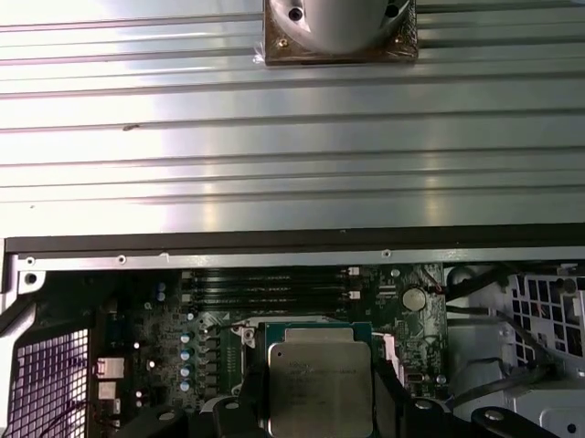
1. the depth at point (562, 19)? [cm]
36.5 cm.
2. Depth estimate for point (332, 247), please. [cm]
18.6 cm.
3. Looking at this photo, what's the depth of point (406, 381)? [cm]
31.5 cm.
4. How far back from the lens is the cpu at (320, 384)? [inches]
5.8 in.
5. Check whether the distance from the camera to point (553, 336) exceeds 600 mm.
No.
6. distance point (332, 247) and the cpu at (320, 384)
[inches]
2.6 in.
